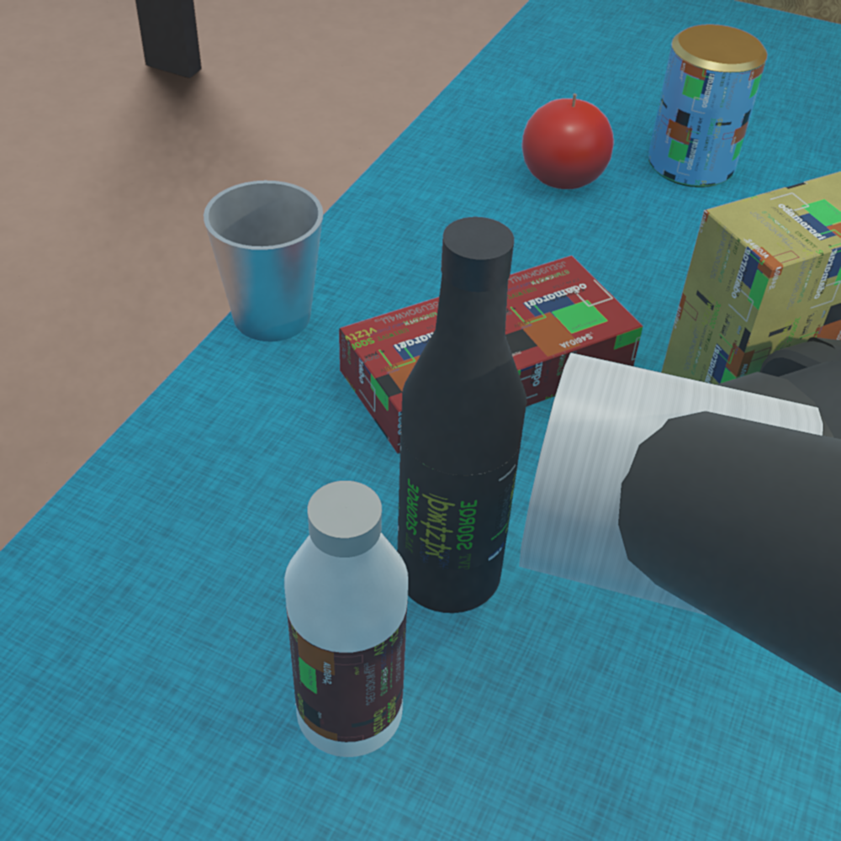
<question>how long the can in real life
Measure in metres.</question>
<answer>around 0.126 m</answer>
<question>real length of the cup in metres?</question>
<answer>I'd put the cup at 0.106 m.</answer>
<question>Please tell me the depth of the cup as seen from the camera. Measure in metres.</question>
<answer>Estimated at 0.693 m.</answer>
